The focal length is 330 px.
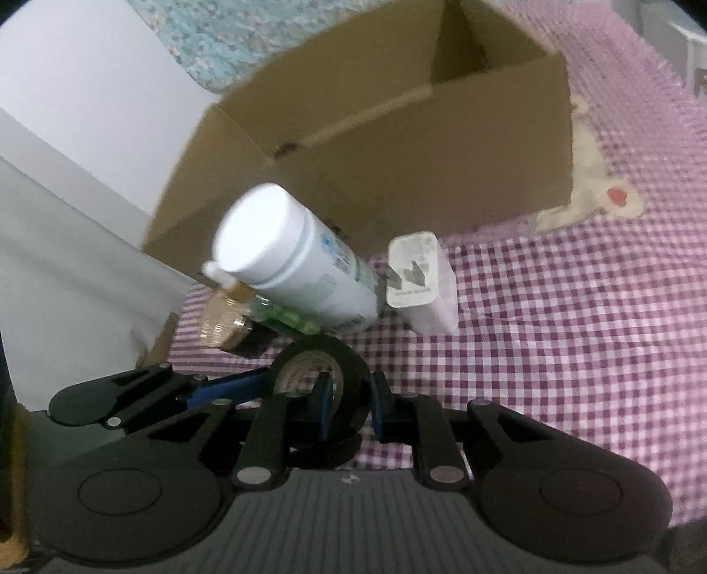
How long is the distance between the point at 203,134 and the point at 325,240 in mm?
243

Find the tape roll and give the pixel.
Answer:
[349,375]

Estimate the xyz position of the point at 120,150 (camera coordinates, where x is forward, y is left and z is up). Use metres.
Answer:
(0.634, 0.592, 0.384)

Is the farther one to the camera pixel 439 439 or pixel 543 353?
pixel 543 353

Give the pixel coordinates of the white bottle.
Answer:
[301,261]

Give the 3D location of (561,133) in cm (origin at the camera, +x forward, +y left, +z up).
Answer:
(12.3, -10.4, 8.2)

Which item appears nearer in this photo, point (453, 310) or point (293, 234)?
point (293, 234)

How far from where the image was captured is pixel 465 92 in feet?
0.367

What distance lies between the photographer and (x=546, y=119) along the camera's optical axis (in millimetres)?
118

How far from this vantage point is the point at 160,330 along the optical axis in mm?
1068

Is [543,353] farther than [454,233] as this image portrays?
No

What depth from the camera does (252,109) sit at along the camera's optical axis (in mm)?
319

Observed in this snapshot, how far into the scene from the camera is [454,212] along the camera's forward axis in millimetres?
186

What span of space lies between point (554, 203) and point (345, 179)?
0.129 meters

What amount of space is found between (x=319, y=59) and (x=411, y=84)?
99 mm

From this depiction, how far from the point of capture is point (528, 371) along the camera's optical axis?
0.152 meters

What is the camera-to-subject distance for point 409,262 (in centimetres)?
16.5

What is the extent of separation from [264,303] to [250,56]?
1005 millimetres

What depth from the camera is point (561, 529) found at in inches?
1.39
